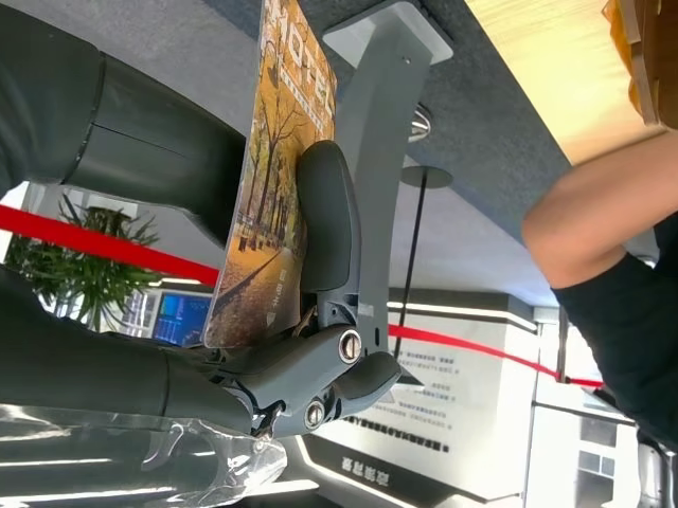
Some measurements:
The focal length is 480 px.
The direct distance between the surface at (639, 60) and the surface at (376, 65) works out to 1314 mm.
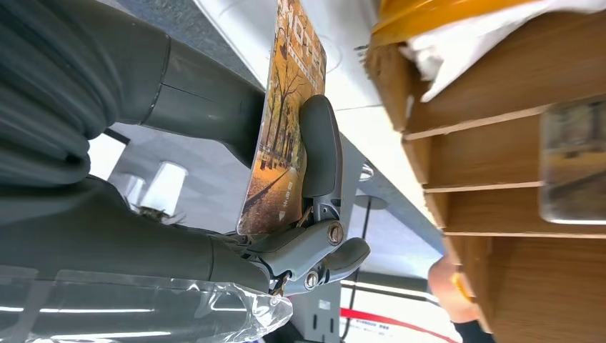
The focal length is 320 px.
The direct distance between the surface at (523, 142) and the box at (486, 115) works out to 24 mm.
